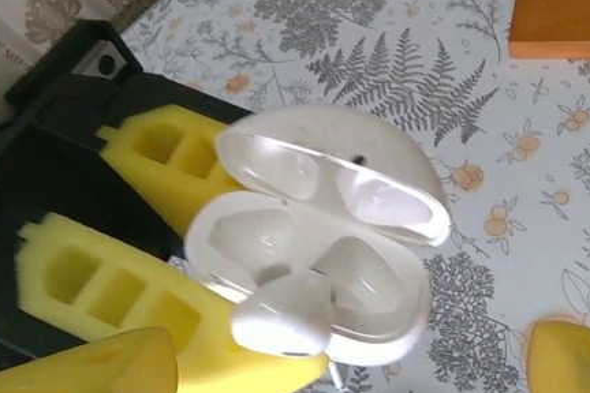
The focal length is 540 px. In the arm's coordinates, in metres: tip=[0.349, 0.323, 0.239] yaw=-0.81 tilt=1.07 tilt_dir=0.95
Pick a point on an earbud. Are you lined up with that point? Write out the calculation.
Earbud: pixel (284, 319)
Spot straight below the gripper: (352, 351)
Offset right in the image ≈ -0.006 m
Offset up in the image ≈ 0.002 m
Image right, in the arm's axes = (cos(yaw), sin(yaw)) = (cos(-0.81), sin(-0.81)) = (0.689, -0.724)
Image up, in the arm's axes = (-sin(yaw), cos(yaw)) = (0.724, 0.689)
Move = offset right · image right + offset up · image up = -0.006 · (0.689, -0.724) + 0.002 · (0.724, 0.689) = (-0.003, 0.006) m
Goal = tip + move = (0.349, 0.323) + (-0.003, 0.006) = (0.346, 0.329) m
Distance to move = √((-0.003)² + 0.006²) = 0.007 m
Lined up (within 0.02 m)? 0.007 < 0.02, so yes
